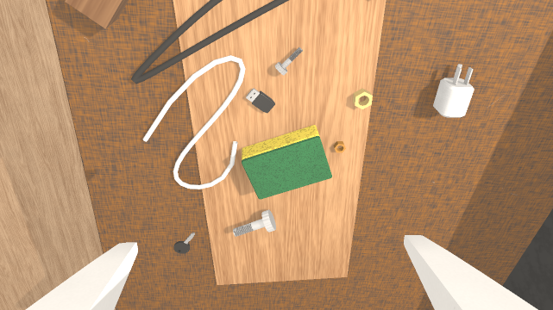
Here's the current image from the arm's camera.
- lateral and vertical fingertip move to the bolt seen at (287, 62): 0.022m right, 0.025m up
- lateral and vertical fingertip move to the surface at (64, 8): 0.197m left, 0.078m up
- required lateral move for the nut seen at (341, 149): right
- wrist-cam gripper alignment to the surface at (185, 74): 0.089m left, 0.011m up
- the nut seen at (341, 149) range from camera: 0.455m
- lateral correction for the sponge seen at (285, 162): right
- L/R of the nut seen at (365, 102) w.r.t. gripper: right
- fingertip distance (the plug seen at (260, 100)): 0.287m
